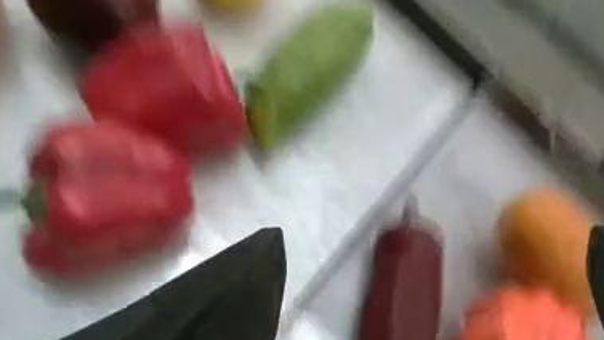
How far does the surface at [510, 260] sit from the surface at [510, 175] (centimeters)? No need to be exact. 9 cm
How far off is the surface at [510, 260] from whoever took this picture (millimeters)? 306 mm
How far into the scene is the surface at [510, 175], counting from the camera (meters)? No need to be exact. 0.37 m
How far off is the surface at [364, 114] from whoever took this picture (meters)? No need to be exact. 0.37 m
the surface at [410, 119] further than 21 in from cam no
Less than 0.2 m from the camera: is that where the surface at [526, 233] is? no
